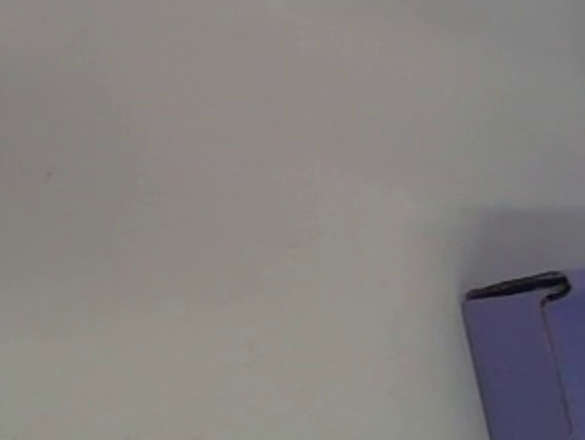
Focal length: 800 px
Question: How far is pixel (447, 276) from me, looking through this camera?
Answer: 28.5 cm

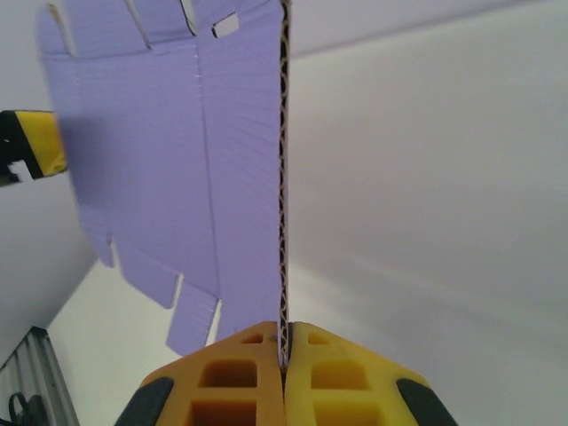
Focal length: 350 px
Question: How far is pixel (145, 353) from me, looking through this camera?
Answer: 45.3 cm

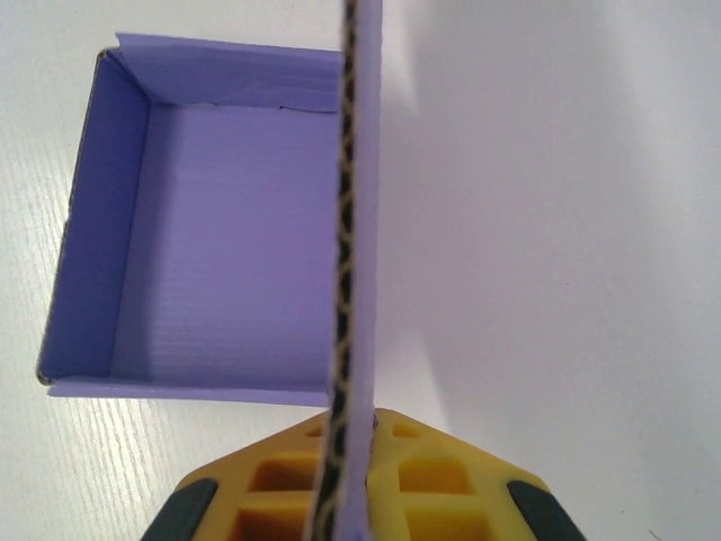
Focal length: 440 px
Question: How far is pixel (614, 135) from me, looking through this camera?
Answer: 23.8 cm

